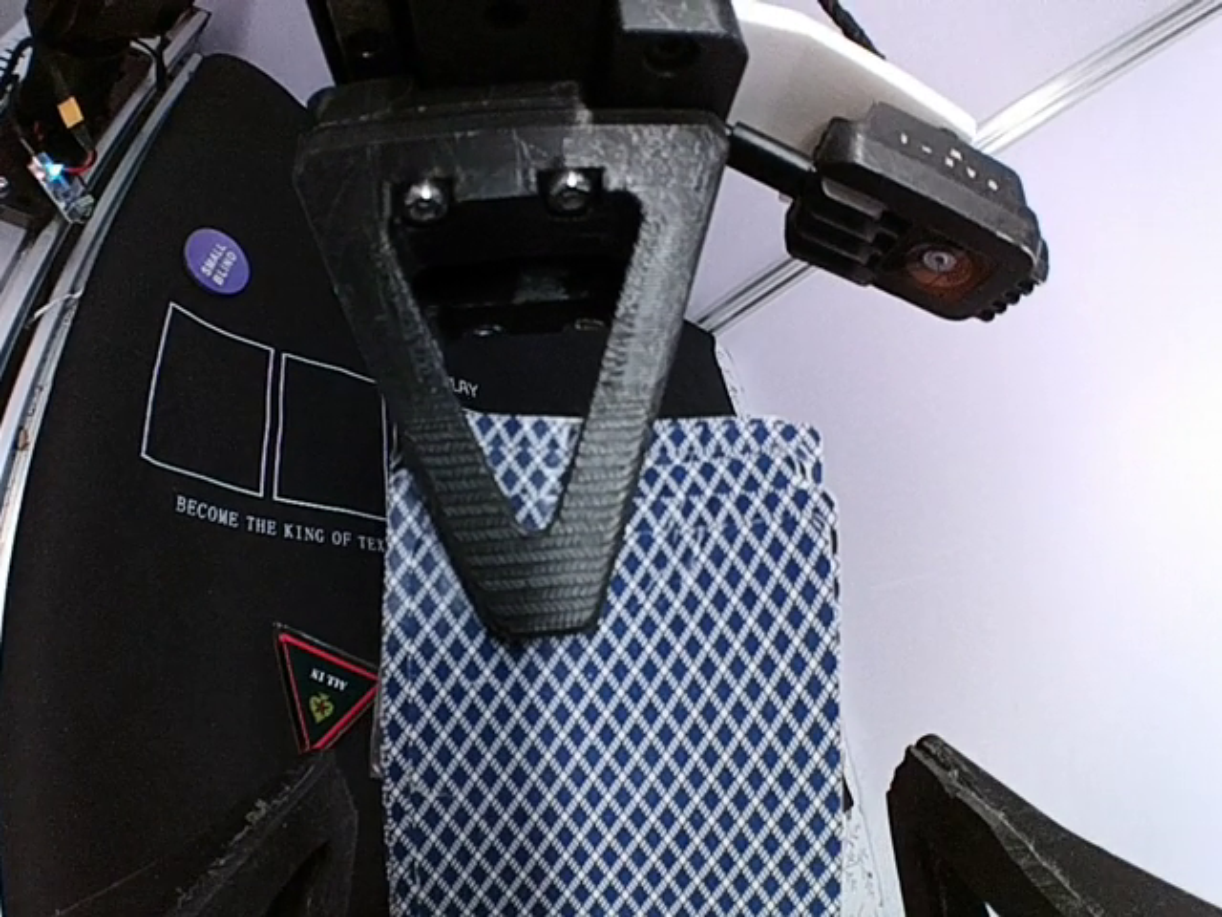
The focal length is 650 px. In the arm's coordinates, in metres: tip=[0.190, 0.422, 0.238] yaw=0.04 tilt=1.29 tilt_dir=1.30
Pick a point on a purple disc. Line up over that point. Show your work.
Purple disc: pixel (218, 266)
Spot straight below the gripper: (623, 788)
Offset right in the picture ≈ -0.117 m
Offset up in the picture ≈ 0.276 m
Picture right, in the arm's axes = (cos(yaw), sin(yaw)) = (cos(0.04), sin(0.04)) = (0.999, 0.040)
Picture up, in the arm's axes = (-sin(yaw), cos(yaw)) = (-0.040, 0.999)
Move = offset right × picture right + offset up × picture up = -0.117 × (0.999, 0.040) + 0.276 × (-0.040, 0.999) = (-0.128, 0.271) m
New position = tip + move = (0.190, 0.422) + (-0.128, 0.271) = (0.062, 0.693) m
Distance to move = √((-0.128)² + 0.271²) = 0.300 m
Already lined up (within 0.02 m)? 0.300 ≥ 0.02, so no
